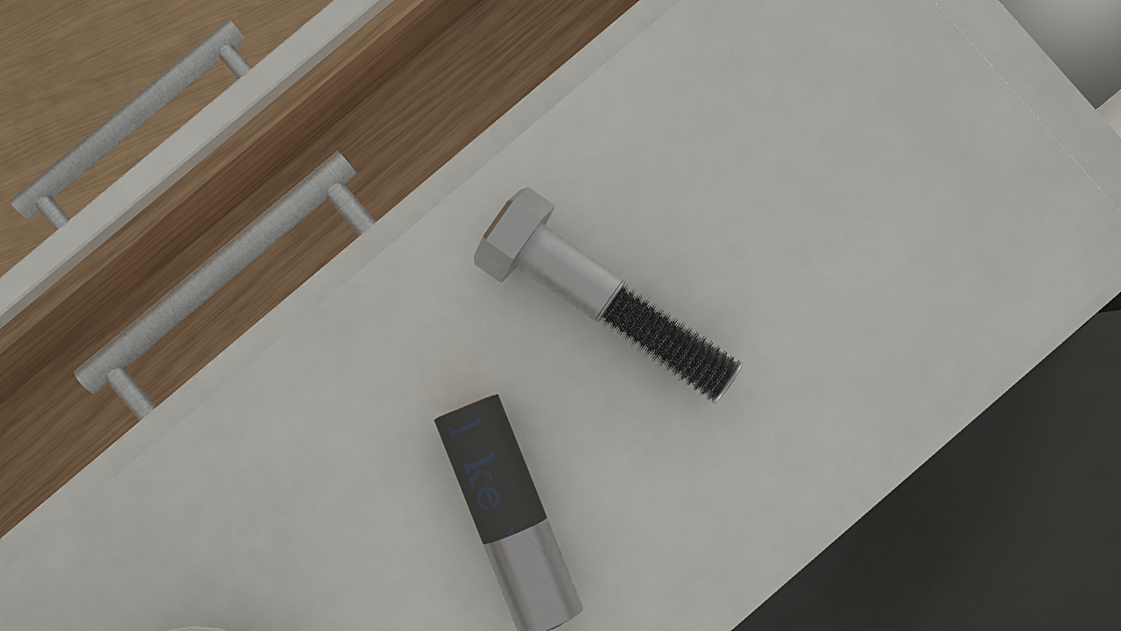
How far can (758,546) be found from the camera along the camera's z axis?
0.397 meters

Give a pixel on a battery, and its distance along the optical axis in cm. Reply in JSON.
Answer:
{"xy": [509, 515], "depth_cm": 37.7}

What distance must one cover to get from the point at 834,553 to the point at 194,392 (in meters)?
0.556

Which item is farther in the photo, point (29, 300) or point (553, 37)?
point (553, 37)

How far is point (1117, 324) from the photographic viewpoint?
872 mm

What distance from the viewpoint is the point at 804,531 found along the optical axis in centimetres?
39.7

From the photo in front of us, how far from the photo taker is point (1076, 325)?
401 millimetres

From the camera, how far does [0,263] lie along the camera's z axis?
5.598ft

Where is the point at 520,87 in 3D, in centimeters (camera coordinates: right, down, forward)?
(-1.8, -10.4, 58.7)

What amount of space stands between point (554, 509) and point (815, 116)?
14.8cm

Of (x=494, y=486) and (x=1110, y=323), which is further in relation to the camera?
(x=1110, y=323)

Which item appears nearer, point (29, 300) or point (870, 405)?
point (870, 405)

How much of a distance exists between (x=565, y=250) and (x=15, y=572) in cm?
19.7

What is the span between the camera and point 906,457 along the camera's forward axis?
0.398 metres

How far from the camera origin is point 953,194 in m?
0.403

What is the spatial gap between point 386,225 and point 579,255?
73mm

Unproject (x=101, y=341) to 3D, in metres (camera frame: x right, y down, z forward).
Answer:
(-0.208, 0.012, 0.580)

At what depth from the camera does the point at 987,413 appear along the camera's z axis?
0.869 m
